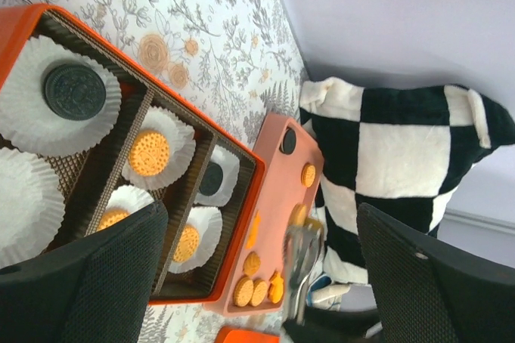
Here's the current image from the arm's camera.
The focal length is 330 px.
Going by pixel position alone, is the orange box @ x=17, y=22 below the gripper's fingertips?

No.

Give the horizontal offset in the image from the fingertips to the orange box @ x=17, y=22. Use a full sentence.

Laterally, the orange box @ x=17, y=22 lies away from the gripper tips by 0.15 m to the left.

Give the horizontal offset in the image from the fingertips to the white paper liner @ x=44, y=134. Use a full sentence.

Laterally, the white paper liner @ x=44, y=134 lies away from the gripper tips by 0.18 m to the left.

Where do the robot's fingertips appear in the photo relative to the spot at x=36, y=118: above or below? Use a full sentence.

In the photo, the robot's fingertips are below the spot at x=36, y=118.

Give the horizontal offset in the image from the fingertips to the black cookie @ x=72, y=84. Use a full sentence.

Laterally, the black cookie @ x=72, y=84 lies away from the gripper tips by 0.16 m to the left.

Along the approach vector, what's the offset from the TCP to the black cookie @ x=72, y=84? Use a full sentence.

The black cookie @ x=72, y=84 lies ahead of the gripper tips, along the gripper axis, by 0.14 m.

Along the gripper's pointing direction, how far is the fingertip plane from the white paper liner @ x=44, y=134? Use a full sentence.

In the gripper's forward direction, the gap from the tips to the white paper liner @ x=44, y=134 measures 0.10 m.

